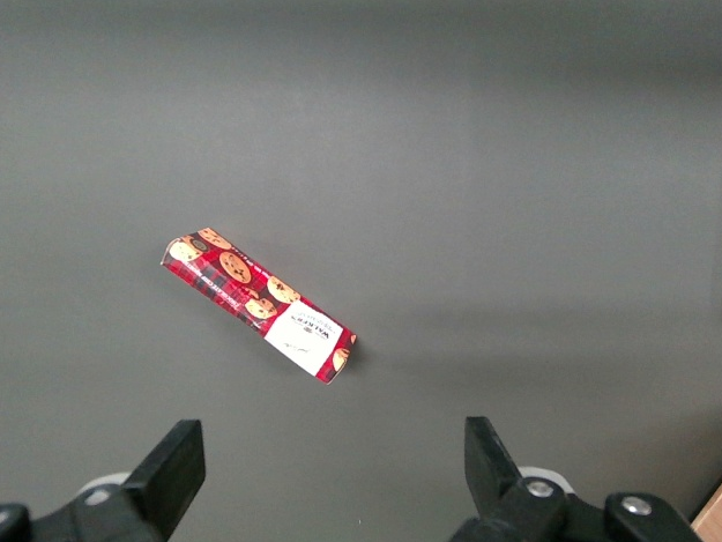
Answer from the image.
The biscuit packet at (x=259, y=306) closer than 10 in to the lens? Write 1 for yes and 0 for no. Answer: 0
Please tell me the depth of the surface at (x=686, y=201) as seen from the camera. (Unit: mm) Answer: 533 mm
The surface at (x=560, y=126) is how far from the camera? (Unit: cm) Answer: 51.8 cm
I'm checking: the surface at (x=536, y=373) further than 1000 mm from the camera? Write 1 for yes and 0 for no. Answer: 0
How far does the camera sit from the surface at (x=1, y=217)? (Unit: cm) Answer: 54.3 cm
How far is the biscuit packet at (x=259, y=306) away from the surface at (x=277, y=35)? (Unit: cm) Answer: 30.7 cm
